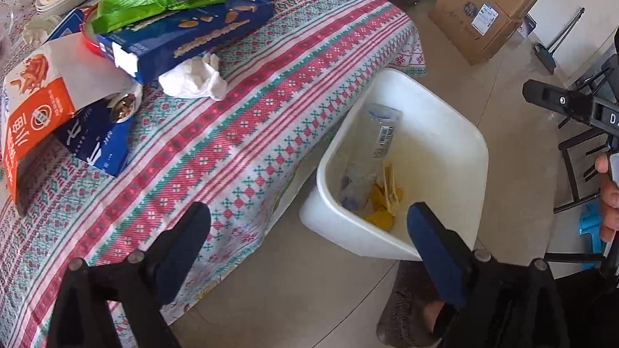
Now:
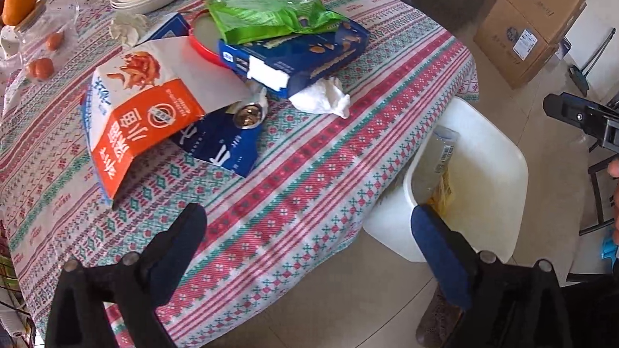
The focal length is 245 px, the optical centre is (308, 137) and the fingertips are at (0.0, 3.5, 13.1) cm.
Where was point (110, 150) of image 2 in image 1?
[8, 157]
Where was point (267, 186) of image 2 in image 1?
[137, 186]
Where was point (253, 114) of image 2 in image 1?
[126, 106]
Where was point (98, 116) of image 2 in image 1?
[3, 125]
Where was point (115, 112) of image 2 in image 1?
[10, 119]
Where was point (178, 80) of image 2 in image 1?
[60, 78]
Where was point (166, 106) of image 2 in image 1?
[45, 107]
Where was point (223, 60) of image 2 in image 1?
[102, 52]
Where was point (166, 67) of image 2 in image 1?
[53, 67]
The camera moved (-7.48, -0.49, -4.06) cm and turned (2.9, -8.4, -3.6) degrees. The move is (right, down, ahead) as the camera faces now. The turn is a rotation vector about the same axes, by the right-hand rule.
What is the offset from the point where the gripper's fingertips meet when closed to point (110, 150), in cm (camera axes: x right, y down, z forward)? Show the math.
In image 1: (8, 157)
Lens distortion: too large to triangulate
Depth by eye ≈ 15.6 cm
Right of the camera ≈ -16.6 cm
Down from the camera ≈ 1.1 cm
Offset = (right, down, depth) − fingertips = (-16.6, 1.1, 15.6) − (0.0, 3.5, 13.1) = (-16.6, -2.4, 2.5) cm
If I closed now, would that point be between the fingertips? no
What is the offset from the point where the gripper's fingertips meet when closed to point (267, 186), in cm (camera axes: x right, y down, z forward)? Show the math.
In image 1: (137, 186)
Lens distortion: too large to triangulate
Depth by eye ≈ 20.8 cm
Right of the camera = (x − centre x) × depth ÷ focal length = (267 − 308) × 20.8 ÷ 245 = -3.5 cm
Down from the camera = (y − centre y) × depth ÷ focal length = (186 − 137) × 20.8 ÷ 245 = 4.2 cm
Offset = (right, down, depth) − fingertips = (-3.5, 4.2, 20.8) − (0.0, 3.5, 13.1) = (-3.5, 0.7, 7.7) cm
If I closed now, would that point be between the fingertips? no
